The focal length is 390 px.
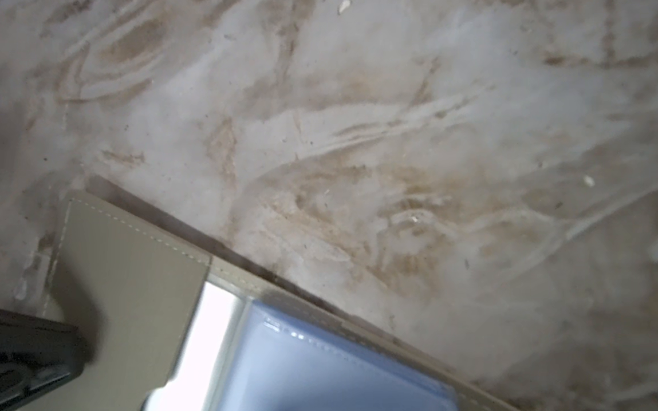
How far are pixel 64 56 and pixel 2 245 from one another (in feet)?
0.240

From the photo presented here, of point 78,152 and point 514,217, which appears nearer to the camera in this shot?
point 514,217

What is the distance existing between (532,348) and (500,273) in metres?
0.018

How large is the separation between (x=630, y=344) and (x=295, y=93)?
4.05 inches

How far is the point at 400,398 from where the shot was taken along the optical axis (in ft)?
0.301

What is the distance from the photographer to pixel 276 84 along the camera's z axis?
0.388 ft

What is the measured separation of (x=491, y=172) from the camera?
3.87 inches

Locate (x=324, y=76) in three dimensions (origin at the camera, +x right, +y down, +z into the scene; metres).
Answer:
(-0.002, -0.033, 0.114)

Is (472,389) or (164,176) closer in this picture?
(472,389)

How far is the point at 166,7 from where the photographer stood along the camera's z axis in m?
0.133

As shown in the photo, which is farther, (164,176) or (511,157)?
(164,176)

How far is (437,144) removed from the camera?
10.3 cm

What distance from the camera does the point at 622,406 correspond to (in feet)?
0.279

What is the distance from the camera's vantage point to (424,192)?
10.3cm

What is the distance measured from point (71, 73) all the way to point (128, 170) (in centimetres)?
4.3

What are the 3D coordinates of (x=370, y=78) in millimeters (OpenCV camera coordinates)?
(11, -32, 110)

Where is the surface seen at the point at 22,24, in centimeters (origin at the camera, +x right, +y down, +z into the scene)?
(-11.7, -6.4, 15.3)

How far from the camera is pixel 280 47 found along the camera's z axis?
119 mm

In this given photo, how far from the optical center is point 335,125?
11.2 cm

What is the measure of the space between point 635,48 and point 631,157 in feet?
0.074

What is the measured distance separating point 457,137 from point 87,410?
0.462 feet
